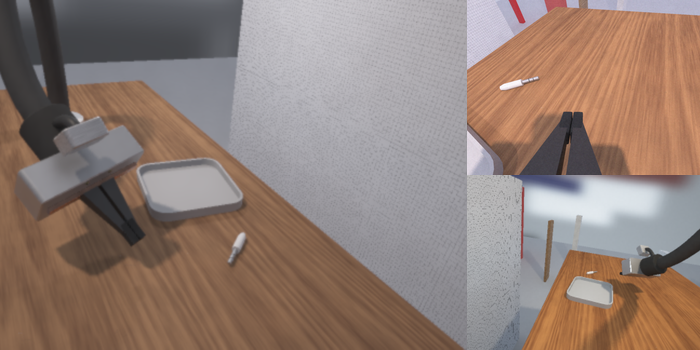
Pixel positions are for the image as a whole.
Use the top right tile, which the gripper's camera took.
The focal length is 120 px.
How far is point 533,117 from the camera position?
17.5 cm

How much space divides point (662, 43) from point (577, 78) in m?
0.21

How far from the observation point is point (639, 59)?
234mm

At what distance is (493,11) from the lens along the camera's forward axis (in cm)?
58.5

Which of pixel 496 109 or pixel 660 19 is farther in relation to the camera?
pixel 660 19

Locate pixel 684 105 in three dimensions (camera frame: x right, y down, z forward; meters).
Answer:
(0.143, 0.025, 0.167)

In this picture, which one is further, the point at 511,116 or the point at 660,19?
the point at 660,19

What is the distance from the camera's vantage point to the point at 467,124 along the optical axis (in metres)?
0.18

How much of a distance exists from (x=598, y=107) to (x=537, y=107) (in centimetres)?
9.4

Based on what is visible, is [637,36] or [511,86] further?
[637,36]

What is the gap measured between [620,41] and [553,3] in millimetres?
2634

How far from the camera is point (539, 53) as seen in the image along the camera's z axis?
0.28 meters

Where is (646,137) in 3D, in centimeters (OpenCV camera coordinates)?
(7.8, 6.1, 14.5)

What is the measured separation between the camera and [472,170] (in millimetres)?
135

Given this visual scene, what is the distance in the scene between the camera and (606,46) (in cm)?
27.1

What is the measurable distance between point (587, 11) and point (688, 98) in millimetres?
394

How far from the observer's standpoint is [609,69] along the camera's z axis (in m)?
0.22
